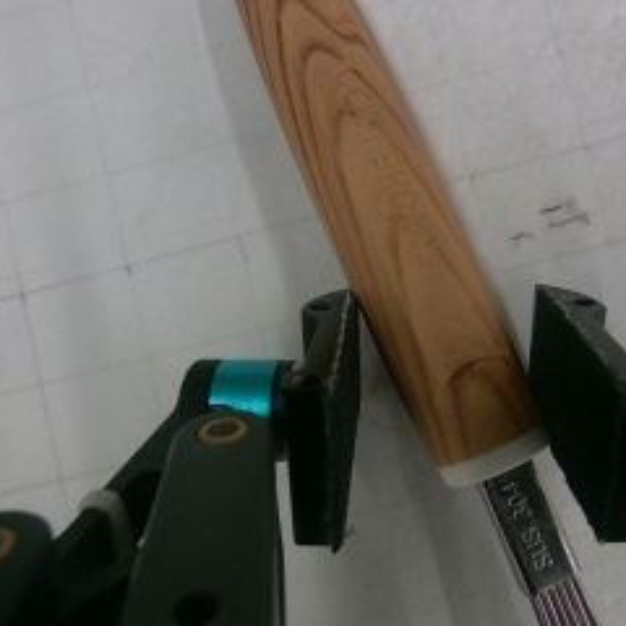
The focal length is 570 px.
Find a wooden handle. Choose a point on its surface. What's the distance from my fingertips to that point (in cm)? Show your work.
Where the fingertips would meet: pixel (433, 345), depth ≈ 11.2 cm
Wooden handle: pixel (363, 160), depth ≈ 9.4 cm
Forward = object depth − fingertip depth = 9.4 − 11.2 = -1.8 cm
Right of the fingertips ≈ -1.3 cm
Down from the fingertips ≈ -3.2 cm
Straight-line distance = √(forward² + right² + down²) = √((-1.8)² + (-1.3)² + (-3.2)²) = 3.9 cm
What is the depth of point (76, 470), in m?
0.116
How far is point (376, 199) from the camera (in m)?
0.093
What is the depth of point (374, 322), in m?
0.094
